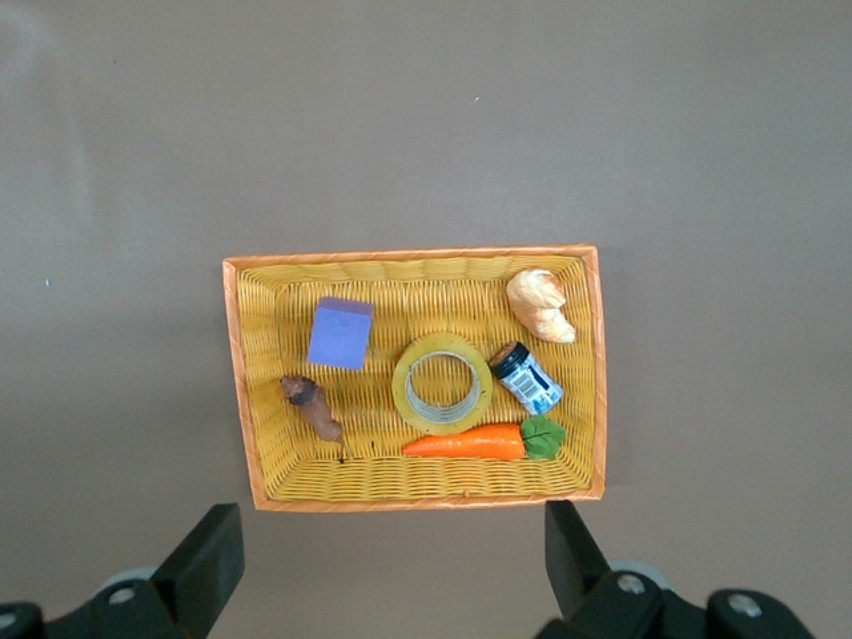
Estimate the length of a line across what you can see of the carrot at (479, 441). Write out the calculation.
Physical span ≈ 12.7 cm
Opposite edges: (414, 441), (522, 441)
Span in pixels = 522 − 414 = 108 px
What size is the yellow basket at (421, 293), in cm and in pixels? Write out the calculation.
Physical span ≈ 39.4 cm
Opposite edges: (236, 386), (604, 373)
Span in pixels = √((604 − 236)² + (386 − 373)²) = 368 px
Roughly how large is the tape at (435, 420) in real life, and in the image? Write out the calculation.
Physical span ≈ 11.3 cm
Opposite edges: (441, 333), (441, 433)
Span in pixels = 433 − 333 = 100 px
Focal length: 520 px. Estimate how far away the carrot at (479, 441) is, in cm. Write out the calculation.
Distance from the camera = focal length × physical span ÷ span in pixels = 520 × 12.7 ÷ 108 = 61.1 cm
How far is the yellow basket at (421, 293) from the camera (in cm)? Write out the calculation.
Distance from the camera = focal length × physical span ÷ span in pixels = 520 × 39.4 ÷ 368 = 55.7 cm
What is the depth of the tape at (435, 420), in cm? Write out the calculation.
Distance from the camera = focal length × physical span ÷ span in pixels = 520 × 11.3 ÷ 100 = 58.8 cm
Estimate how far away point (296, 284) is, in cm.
59.1
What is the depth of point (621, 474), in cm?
63.3
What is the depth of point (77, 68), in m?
0.580
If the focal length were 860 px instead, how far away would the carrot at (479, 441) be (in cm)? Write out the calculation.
Distance from the camera = focal length × physical span ÷ span in pixels = 860 × 12.7 ÷ 108 = 101.1 cm
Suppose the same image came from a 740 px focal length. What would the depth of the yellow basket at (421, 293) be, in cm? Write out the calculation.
Distance from the camera = focal length × physical span ÷ span in pixels = 740 × 39.4 ÷ 368 = 79.2 cm
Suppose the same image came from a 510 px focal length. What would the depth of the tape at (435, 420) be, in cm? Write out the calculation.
Distance from the camera = focal length × physical span ÷ span in pixels = 510 × 11.3 ÷ 100 = 57.6 cm
